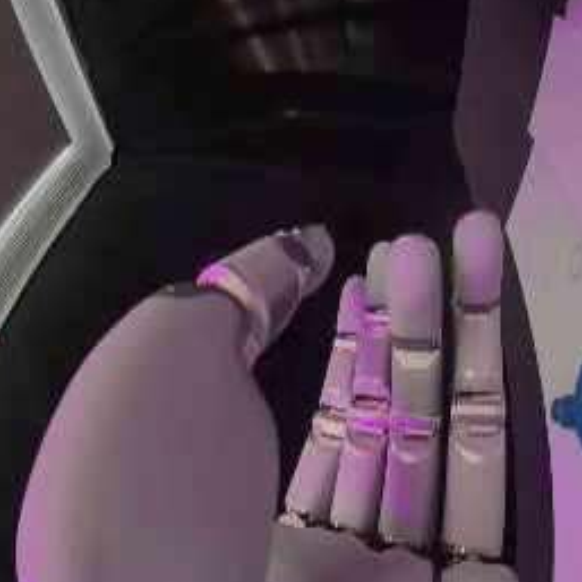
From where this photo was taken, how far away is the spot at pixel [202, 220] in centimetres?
91.7

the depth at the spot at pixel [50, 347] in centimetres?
77.7

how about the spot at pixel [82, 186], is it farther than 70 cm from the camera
yes

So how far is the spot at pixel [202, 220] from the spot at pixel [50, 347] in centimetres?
58.3

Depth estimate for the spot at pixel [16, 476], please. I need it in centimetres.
58.1

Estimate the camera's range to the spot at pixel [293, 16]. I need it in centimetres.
80.1

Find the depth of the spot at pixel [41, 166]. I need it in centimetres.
100.6

